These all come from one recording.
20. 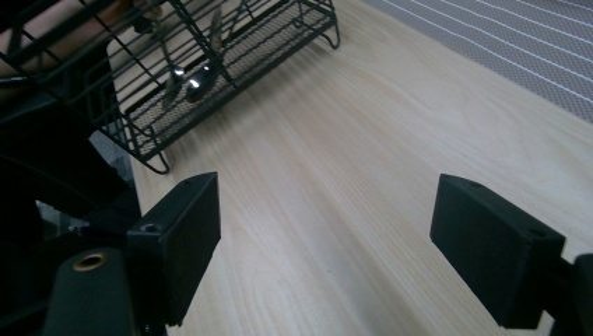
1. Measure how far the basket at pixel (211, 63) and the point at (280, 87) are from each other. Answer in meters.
0.063 metres.
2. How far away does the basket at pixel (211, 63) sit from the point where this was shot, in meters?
0.259 metres.
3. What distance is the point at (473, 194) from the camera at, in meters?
0.082 metres.
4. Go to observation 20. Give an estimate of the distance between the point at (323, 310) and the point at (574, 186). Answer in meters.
0.146 metres.
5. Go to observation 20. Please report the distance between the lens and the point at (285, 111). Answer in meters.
0.260 metres.
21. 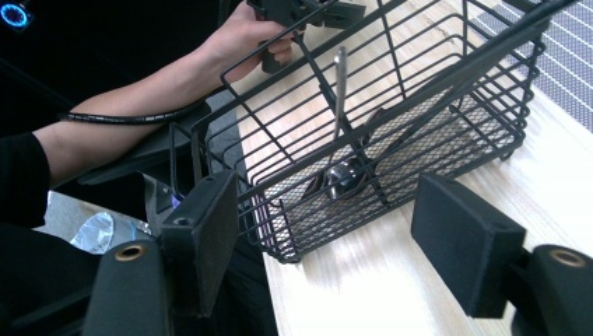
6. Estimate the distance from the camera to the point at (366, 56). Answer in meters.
0.362 metres.
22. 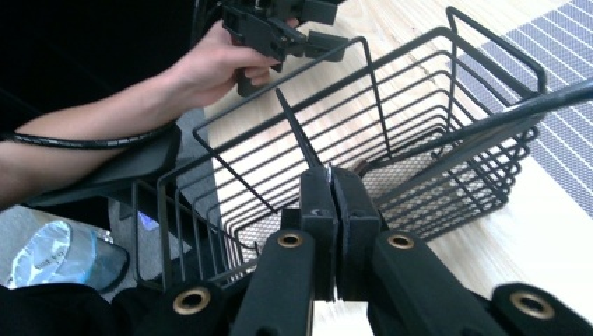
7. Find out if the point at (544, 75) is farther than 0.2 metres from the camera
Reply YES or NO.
NO.
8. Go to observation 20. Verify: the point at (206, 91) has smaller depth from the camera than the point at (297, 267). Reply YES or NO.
NO.
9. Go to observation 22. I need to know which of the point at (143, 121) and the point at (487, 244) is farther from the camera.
The point at (143, 121).
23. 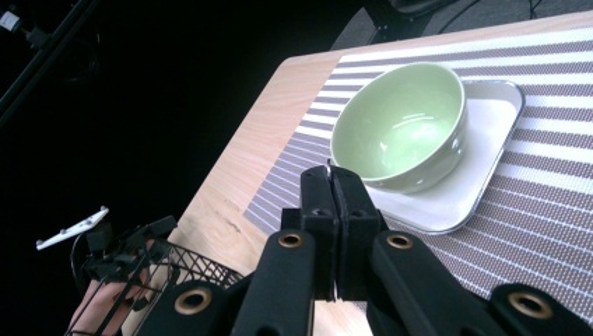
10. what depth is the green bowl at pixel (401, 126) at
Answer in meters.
0.312 metres.
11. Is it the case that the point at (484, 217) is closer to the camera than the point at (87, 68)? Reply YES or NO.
YES.
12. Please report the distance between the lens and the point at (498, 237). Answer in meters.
0.223 metres.
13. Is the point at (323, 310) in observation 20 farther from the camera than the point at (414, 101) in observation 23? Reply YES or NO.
NO.
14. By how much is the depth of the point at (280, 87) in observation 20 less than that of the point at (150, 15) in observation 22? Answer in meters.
0.788 metres.
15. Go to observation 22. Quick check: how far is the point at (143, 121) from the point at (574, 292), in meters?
0.405 metres.
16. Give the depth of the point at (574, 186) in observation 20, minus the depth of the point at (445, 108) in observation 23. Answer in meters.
-0.120 metres.
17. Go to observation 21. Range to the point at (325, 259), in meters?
0.265 metres.
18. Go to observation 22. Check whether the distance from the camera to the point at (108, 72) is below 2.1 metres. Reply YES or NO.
YES.
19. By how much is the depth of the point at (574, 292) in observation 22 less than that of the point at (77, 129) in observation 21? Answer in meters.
0.189 metres.
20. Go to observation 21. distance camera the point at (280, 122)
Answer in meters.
0.371 metres.
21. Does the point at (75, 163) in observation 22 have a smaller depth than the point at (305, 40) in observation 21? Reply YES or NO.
YES.
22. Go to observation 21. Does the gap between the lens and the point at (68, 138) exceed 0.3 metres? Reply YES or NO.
YES.
